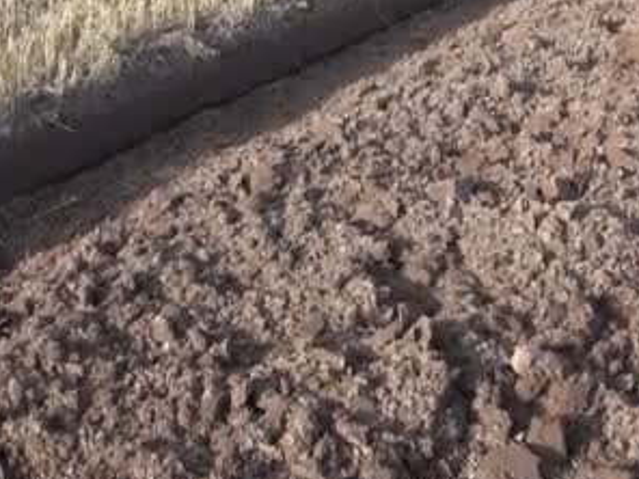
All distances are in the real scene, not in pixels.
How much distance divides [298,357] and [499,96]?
2.08m

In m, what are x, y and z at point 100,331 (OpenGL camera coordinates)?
(-0.64, -0.27, -3.27)

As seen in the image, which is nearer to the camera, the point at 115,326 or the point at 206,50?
the point at 115,326

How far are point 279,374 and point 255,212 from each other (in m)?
0.93

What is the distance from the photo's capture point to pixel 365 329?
10.9 feet

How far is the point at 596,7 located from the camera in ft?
19.8

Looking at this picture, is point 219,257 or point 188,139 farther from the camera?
point 188,139

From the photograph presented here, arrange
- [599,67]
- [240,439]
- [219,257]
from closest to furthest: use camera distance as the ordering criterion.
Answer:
1. [240,439]
2. [219,257]
3. [599,67]

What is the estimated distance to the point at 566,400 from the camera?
10.1ft

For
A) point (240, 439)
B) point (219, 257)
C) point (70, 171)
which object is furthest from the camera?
point (70, 171)

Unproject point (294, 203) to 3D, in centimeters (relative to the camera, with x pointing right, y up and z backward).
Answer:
(-9, 13, -397)

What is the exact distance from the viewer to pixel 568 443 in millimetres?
2998

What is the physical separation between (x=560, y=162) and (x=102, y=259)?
1776mm

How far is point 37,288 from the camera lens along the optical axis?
11.4ft

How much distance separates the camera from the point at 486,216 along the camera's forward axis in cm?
392

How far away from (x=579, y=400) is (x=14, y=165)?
2252mm

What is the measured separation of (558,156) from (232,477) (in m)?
2.11

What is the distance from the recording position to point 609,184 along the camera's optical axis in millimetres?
4166

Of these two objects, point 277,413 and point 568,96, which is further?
point 568,96

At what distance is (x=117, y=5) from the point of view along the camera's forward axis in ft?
17.1

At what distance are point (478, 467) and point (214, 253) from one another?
1.22 m

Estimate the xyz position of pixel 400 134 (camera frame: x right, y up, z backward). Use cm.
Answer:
(33, 42, -455)

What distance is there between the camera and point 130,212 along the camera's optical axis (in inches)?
159
